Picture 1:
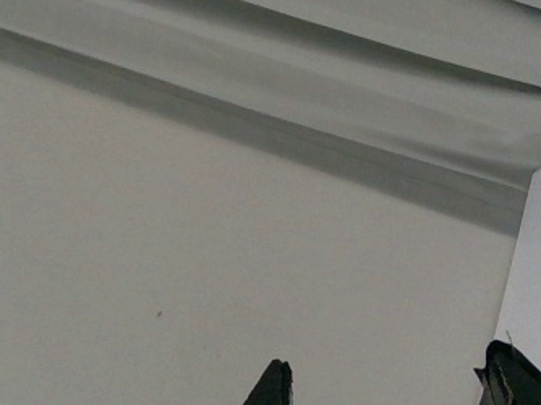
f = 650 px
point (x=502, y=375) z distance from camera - 8.7 centimeters
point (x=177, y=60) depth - 76.9 centimeters
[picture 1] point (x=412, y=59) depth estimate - 64.0 centimeters
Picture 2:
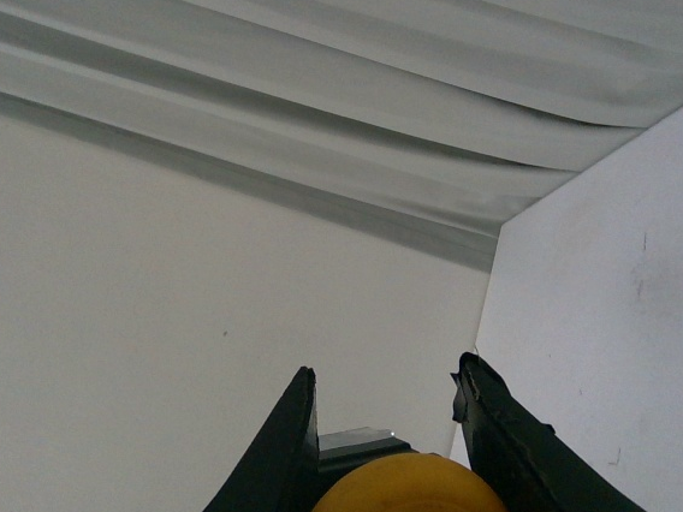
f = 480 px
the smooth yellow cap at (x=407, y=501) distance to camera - 6.9 centimeters
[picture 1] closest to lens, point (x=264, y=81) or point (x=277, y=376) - Point (x=277, y=376)
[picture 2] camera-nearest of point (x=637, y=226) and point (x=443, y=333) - Point (x=637, y=226)
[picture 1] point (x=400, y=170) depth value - 87.8 centimeters
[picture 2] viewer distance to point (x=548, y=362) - 60.4 centimeters
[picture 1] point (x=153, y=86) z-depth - 87.3 centimeters
